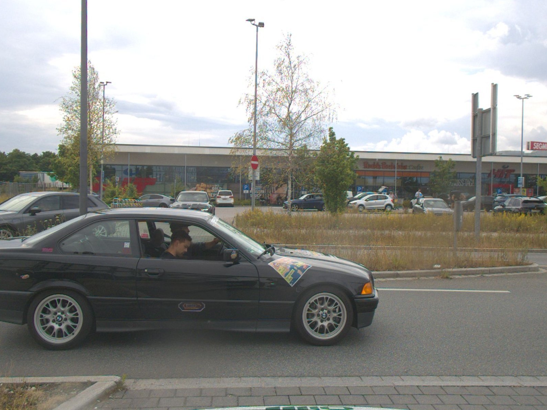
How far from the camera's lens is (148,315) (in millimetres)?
5473

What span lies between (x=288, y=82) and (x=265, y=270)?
20.2m

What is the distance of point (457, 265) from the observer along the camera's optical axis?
10776 millimetres

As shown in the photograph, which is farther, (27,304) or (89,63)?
(89,63)

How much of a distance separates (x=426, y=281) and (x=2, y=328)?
22.3 ft

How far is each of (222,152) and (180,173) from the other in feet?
23.2

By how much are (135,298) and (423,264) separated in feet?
21.8

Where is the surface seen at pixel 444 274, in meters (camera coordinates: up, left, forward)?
(-1.23, -3.18, 10.20)

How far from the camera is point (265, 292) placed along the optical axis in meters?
5.76

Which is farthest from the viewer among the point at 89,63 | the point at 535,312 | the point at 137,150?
the point at 137,150

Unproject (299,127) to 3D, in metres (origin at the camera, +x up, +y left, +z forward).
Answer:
(3.18, -1.13, 23.65)

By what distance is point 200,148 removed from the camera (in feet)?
210

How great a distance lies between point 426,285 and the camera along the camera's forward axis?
9.35 meters

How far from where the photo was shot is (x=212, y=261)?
5695 mm

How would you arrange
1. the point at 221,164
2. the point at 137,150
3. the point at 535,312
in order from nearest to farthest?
the point at 535,312, the point at 137,150, the point at 221,164

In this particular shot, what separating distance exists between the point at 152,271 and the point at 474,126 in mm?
15369

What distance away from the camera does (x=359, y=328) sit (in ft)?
21.1

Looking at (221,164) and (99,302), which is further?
(221,164)

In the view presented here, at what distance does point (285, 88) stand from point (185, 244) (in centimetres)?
1737

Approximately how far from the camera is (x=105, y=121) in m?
24.6

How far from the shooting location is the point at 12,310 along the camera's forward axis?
547 centimetres

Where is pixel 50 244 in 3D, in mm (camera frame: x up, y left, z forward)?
(-415, 2443, 6088)
